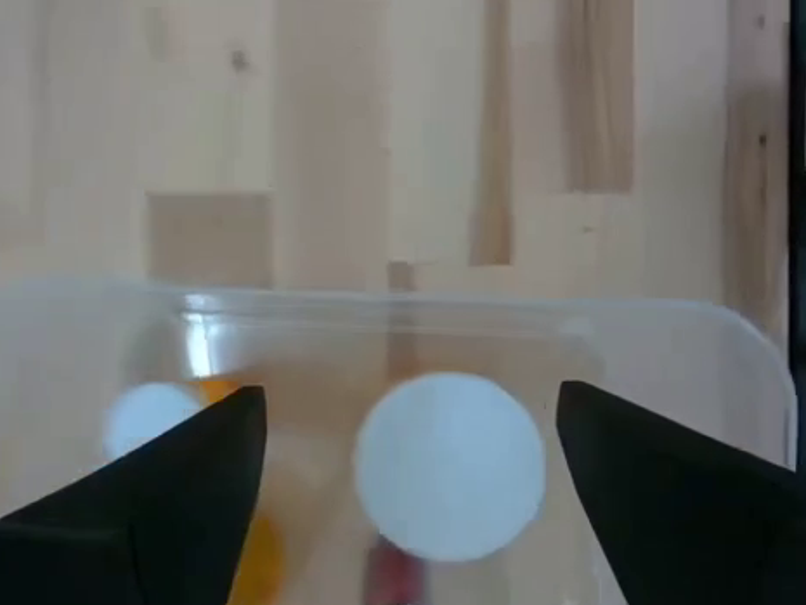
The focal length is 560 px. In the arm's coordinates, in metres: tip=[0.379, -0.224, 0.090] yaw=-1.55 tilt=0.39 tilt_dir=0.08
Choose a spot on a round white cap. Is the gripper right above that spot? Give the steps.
Round white cap: pixel (451, 465)
Spot straight below the gripper: (403, 398)
Error right in the image ~ 0.011 m
Error up in the image ~ -0.015 m
Image right, in the arm's axes = (cos(yaw), sin(yaw)) = (cos(-1.55), sin(-1.55)) = (0.021, -1.000)
Image up, in the arm's axes = (-sin(yaw), cos(yaw)) = (1.000, 0.021)
Move = error right * image right + error up * image up = 0.011 * (0.021, -1.000) + (-0.015) * (1.000, 0.021) = (-0.015, -0.011) m
Target = tip + move = (0.379, -0.224) + (-0.015, -0.011) = (0.364, -0.235) m
Length of the move = sqrt((-0.015)**2 + (-0.011)**2) = 0.019 m
Lined up (within 0.02 m)? 0.019 < 0.02, so yes
